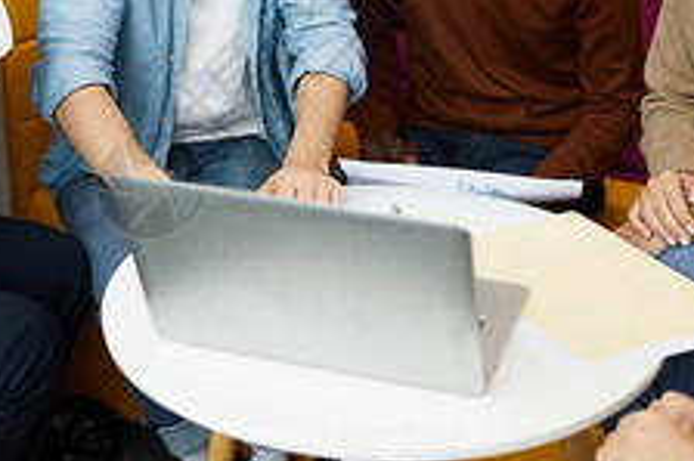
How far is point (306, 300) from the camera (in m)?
1.23
